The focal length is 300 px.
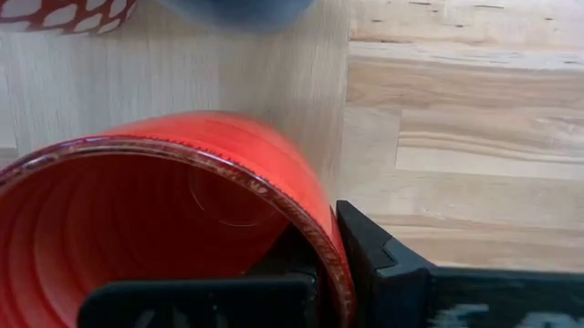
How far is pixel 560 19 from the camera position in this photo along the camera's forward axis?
0.196 m

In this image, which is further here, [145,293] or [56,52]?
[56,52]

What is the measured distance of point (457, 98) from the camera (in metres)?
0.209

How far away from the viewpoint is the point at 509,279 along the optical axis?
0.035 m

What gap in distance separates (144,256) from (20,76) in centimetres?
14.2

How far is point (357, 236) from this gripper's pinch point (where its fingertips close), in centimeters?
3.3

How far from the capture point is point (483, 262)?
0.233 m

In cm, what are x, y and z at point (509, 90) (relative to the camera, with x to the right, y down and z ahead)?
(14.9, -5.2, 20.7)

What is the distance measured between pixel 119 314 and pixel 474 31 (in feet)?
0.797

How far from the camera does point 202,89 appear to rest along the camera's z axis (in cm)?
16.9

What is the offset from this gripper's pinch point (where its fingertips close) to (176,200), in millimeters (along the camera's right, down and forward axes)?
(-69, -1, 36)

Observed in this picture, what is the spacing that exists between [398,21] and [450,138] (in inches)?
3.55

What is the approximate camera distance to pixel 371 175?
222 mm

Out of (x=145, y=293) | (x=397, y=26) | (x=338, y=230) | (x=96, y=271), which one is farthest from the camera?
(x=397, y=26)

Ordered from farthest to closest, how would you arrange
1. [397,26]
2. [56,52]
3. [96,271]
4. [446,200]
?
[446,200] > [397,26] > [56,52] > [96,271]

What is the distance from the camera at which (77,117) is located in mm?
176

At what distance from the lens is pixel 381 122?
21.4cm

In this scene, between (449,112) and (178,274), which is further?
(449,112)

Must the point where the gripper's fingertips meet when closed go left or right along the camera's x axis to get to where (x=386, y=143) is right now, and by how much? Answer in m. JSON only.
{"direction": "right", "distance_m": 0.055}

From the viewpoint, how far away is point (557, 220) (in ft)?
0.734

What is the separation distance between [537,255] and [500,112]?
0.118 m

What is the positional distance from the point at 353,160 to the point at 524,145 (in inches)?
4.87

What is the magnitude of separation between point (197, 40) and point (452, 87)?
17.1cm

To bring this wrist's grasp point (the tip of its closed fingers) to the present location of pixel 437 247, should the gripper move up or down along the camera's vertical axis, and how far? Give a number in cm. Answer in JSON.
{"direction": "down", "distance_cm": 4.7}

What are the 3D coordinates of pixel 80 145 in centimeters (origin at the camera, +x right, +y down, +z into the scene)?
(-4.7, -0.4, 6.4)

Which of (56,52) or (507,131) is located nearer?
(56,52)

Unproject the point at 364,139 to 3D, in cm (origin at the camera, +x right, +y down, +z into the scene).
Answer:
(4.9, -1.8, 21.7)
